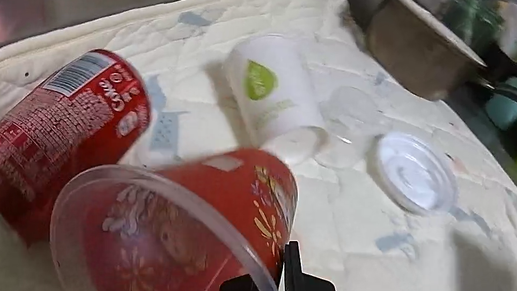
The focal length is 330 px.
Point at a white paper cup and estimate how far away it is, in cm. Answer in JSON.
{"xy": [275, 95], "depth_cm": 22.2}
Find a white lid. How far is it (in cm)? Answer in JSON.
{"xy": [415, 170], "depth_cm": 32.3}
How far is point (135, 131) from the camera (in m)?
0.171
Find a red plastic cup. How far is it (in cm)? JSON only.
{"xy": [168, 234], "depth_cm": 15.1}
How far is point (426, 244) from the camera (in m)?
0.265
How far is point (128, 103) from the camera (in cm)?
16.1
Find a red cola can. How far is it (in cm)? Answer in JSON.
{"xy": [61, 138], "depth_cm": 13.1}
